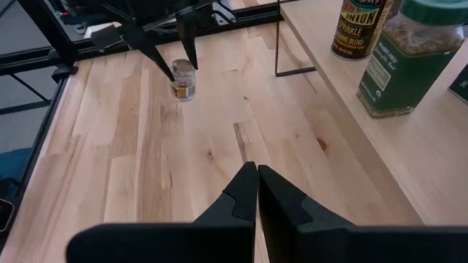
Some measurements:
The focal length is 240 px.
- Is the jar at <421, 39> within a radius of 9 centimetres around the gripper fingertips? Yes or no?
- no
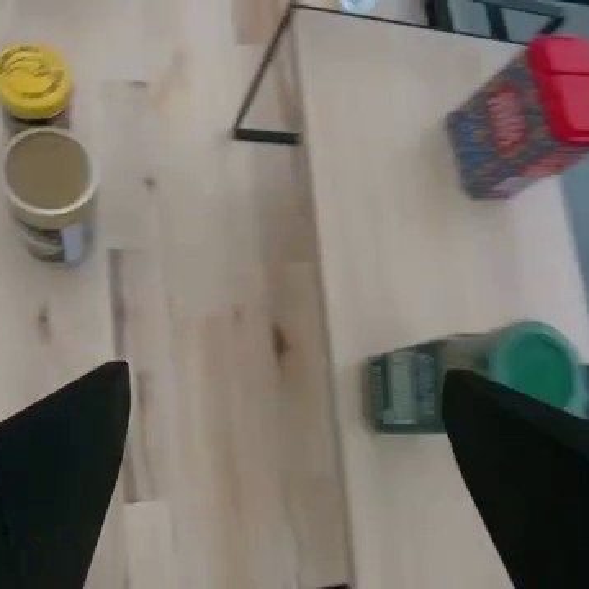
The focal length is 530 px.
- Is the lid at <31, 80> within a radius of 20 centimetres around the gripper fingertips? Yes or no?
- no
